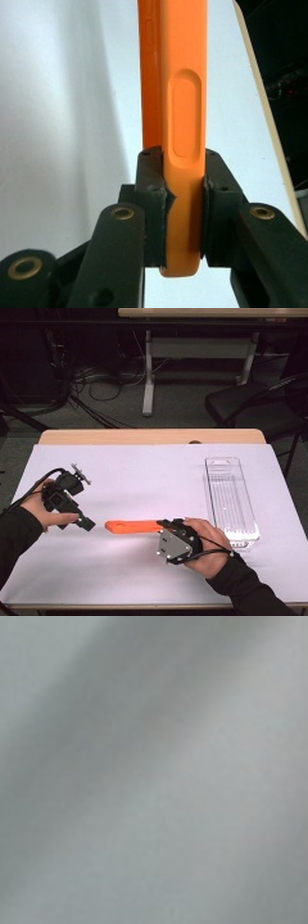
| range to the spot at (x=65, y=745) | 198 mm. |
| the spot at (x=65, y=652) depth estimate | 199 mm. |
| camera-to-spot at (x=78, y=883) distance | 196 mm. |
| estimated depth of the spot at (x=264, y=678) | 214 mm. |
